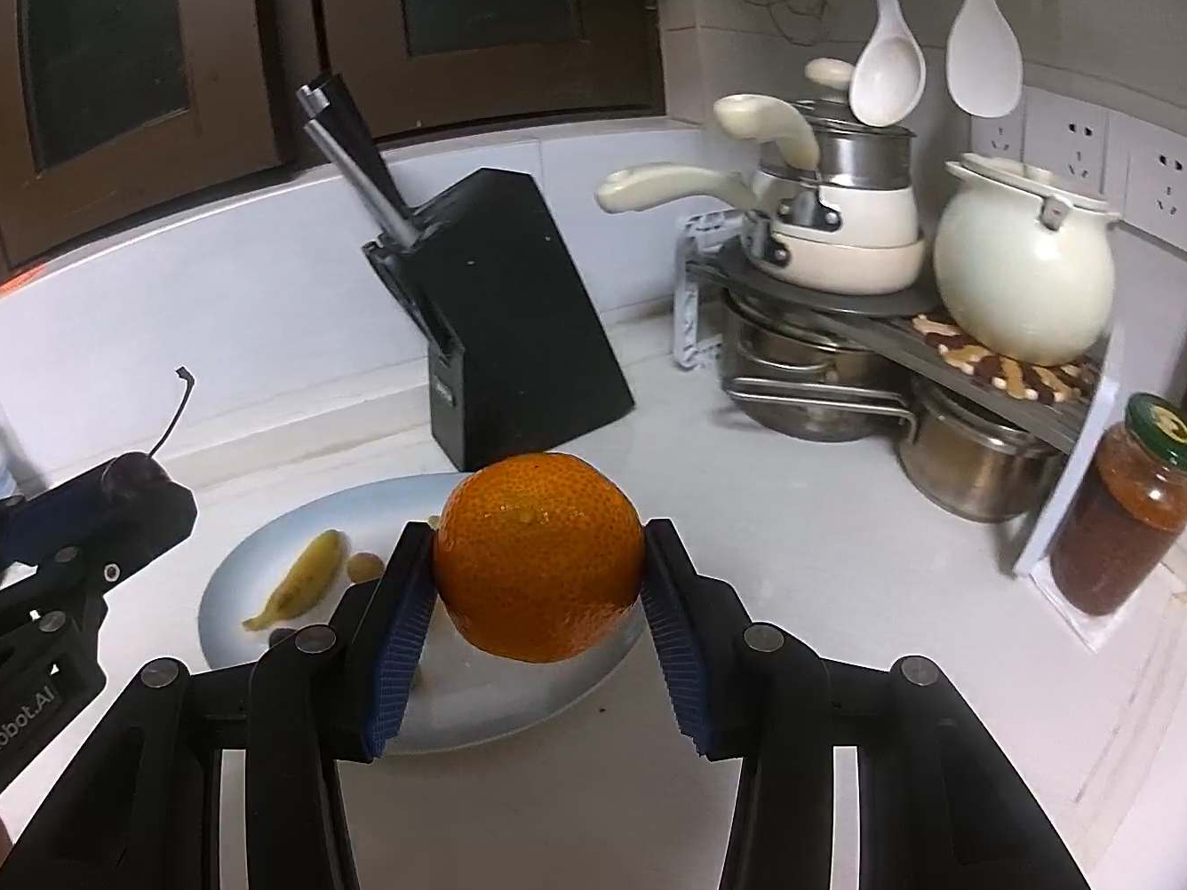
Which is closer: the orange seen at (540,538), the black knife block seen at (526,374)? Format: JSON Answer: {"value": "orange"}
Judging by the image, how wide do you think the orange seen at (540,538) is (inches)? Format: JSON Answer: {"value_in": 1.6}
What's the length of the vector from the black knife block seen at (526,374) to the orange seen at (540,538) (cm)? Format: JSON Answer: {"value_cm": 33.1}
